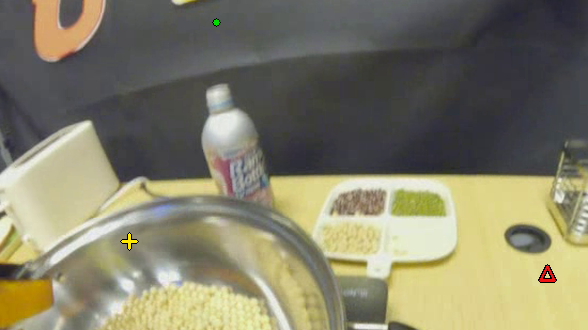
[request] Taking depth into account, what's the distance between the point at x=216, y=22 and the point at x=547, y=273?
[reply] about 66.4cm
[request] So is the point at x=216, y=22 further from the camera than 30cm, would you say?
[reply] yes
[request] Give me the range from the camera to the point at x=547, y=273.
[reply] about 24.3cm
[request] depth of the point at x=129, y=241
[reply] about 25.6cm
